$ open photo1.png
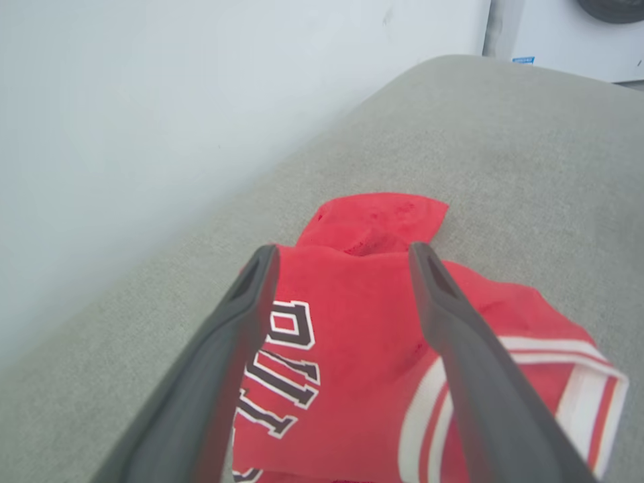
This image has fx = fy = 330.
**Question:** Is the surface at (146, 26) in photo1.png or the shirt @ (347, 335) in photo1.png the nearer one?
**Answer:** shirt @ (347, 335) in photo1.png

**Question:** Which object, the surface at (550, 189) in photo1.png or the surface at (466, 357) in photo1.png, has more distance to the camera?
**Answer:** surface at (550, 189) in photo1.png

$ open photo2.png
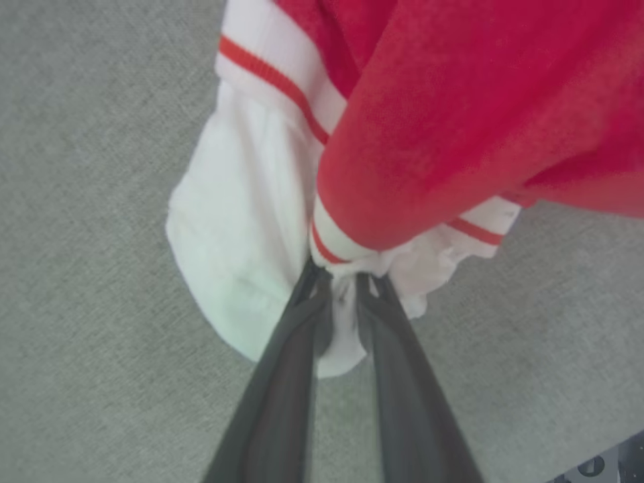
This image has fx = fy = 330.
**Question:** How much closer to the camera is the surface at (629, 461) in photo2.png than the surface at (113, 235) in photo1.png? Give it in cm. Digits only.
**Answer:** 18.3

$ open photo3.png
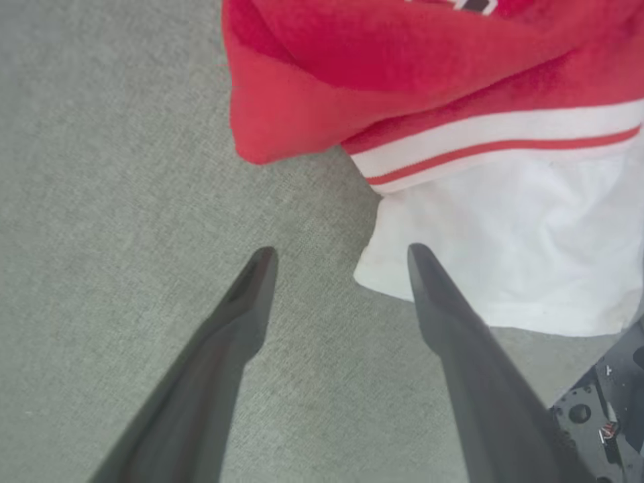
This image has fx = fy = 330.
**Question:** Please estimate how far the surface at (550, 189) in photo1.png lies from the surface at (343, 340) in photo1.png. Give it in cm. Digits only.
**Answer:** 26.5

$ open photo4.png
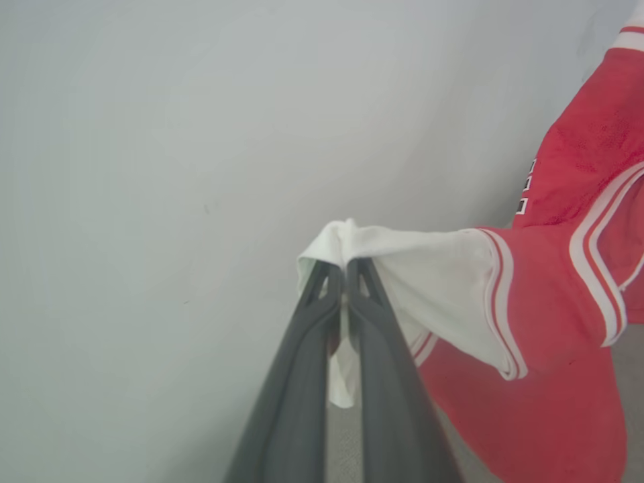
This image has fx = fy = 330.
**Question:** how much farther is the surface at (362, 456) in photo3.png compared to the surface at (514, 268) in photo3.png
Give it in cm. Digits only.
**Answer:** 5.5

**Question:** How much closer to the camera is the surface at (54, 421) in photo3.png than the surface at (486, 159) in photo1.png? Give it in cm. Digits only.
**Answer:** 12.9

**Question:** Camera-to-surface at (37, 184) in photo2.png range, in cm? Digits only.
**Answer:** 13.1

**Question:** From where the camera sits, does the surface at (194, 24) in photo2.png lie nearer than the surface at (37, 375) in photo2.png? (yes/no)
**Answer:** yes

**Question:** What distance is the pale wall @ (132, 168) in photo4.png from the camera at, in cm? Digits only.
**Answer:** 34.7

